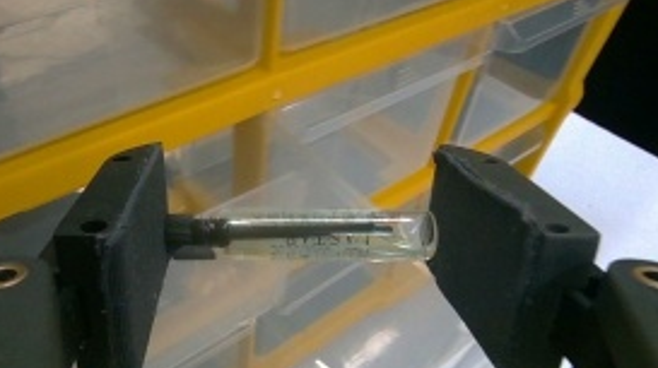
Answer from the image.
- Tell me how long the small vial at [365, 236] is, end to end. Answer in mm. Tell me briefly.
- The estimate for the length of the small vial at [365, 236] is 48 millimetres.
